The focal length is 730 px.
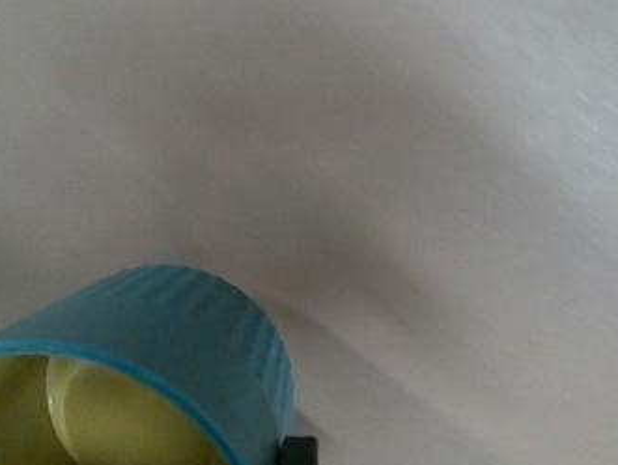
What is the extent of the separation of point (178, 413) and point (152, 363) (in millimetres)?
79

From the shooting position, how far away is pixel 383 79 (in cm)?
21.5

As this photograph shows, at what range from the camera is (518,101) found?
0.686ft

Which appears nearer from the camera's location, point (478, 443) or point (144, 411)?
point (144, 411)

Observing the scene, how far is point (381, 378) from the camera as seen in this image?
23.5 centimetres

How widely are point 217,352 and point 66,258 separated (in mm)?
115

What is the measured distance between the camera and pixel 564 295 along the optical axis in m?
0.22

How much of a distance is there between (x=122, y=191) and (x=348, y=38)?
8.9 centimetres

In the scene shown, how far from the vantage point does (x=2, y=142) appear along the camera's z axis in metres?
0.24

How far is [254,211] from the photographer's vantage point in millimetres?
232

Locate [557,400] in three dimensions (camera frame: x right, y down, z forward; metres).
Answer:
(0.077, 0.052, 0.225)

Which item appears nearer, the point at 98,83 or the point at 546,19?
the point at 546,19

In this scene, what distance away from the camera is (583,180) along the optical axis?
21.0 centimetres

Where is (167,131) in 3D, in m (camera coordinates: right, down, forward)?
(-0.045, -0.032, 0.232)

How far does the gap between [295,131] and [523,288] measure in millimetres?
85

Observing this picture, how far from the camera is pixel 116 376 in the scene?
205 mm
